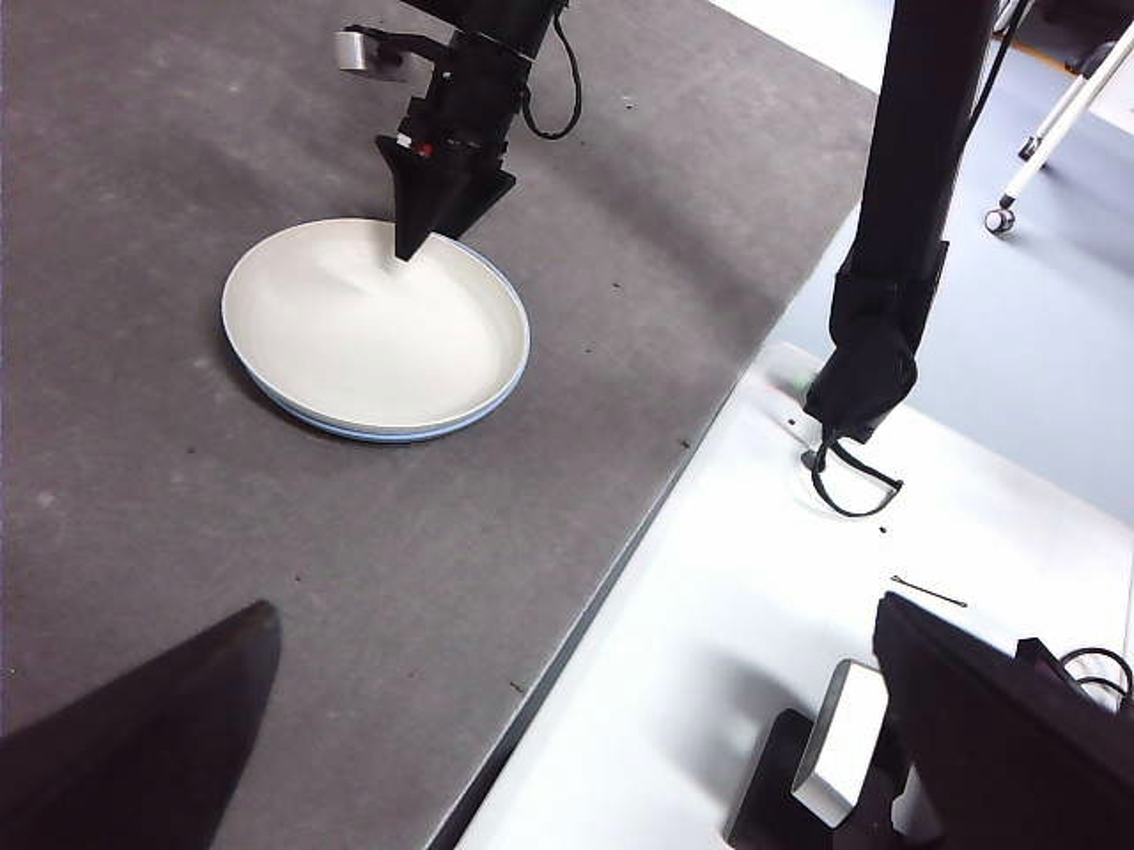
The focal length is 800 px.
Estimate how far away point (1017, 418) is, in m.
1.773
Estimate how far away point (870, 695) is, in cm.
37.2
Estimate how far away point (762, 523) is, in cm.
55.9
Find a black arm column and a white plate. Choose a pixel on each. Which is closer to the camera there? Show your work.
Black arm column: pixel (895, 232), depth ≈ 50.3 cm
White plate: pixel (364, 339), depth ≈ 57.1 cm
Depths: 50.3 < 57.1
Closer to the camera: black arm column
